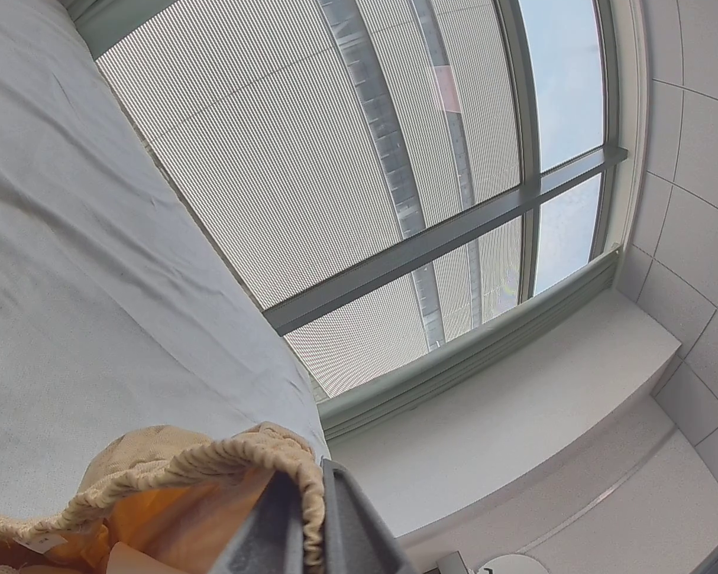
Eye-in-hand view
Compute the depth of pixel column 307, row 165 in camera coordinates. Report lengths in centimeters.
120.0 cm

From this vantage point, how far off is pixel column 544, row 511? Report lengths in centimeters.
181.9 cm

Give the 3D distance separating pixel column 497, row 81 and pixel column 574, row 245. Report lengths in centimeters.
132.5 cm

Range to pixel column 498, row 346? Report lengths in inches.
80.4 in

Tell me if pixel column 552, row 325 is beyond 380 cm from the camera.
Nope

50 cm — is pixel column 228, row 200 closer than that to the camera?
Nope

